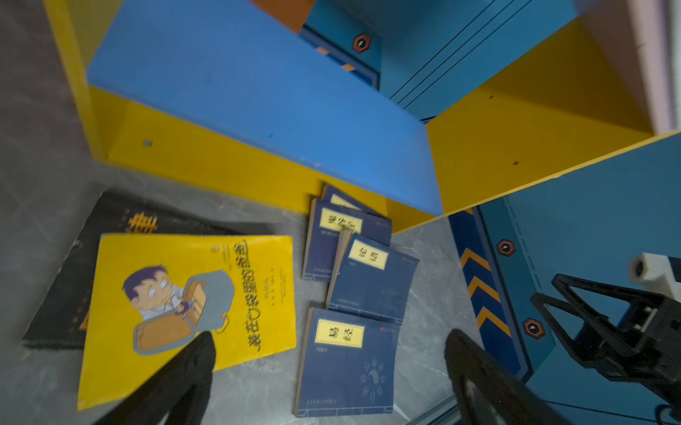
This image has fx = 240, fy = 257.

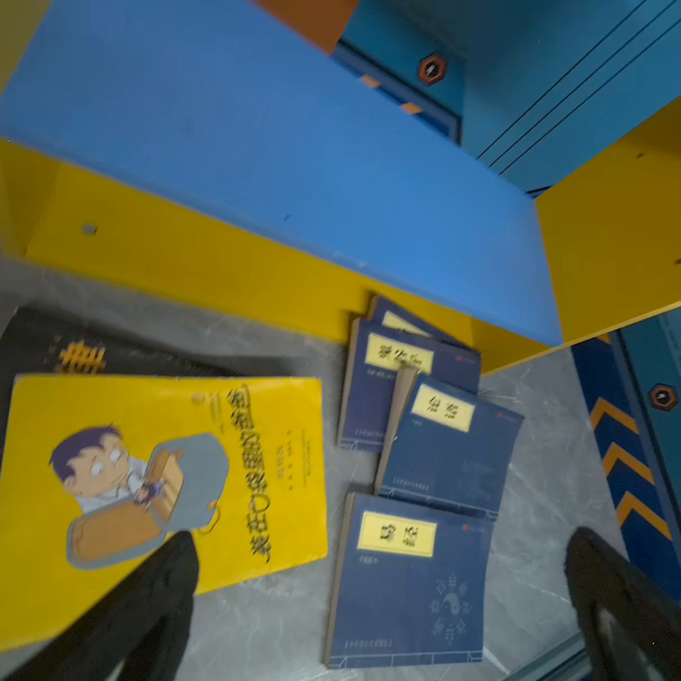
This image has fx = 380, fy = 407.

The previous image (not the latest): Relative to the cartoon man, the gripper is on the right.
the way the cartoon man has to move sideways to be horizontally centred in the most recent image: right.
